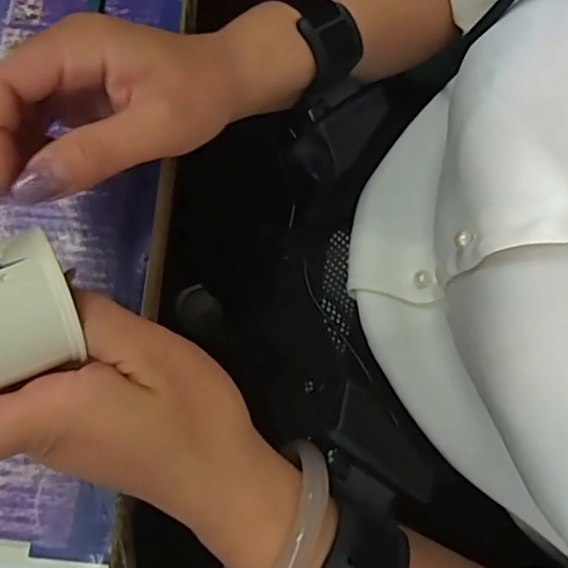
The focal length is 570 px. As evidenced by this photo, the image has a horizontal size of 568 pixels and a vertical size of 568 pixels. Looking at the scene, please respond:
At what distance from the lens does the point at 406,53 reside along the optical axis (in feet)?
1.122

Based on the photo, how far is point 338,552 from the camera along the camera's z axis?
23.7 cm

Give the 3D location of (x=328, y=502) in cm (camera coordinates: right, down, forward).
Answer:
(1.6, 8.4, 24.6)

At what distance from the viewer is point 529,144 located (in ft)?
0.738

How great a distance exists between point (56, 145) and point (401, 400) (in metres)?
0.231

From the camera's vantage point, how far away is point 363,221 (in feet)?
1.134

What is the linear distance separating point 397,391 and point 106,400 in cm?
18.5

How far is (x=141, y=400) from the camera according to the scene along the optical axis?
20.4 cm

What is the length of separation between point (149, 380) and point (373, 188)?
20.0cm

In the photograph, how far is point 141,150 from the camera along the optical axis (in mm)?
206

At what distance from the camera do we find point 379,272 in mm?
335

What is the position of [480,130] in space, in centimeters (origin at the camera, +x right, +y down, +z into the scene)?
(8.1, -6.7, 24.0)

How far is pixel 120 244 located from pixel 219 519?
0.471ft

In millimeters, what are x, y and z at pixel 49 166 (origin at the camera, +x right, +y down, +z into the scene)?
(-84, -43, 192)

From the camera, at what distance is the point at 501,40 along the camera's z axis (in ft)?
0.774

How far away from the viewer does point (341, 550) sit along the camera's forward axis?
0.238m
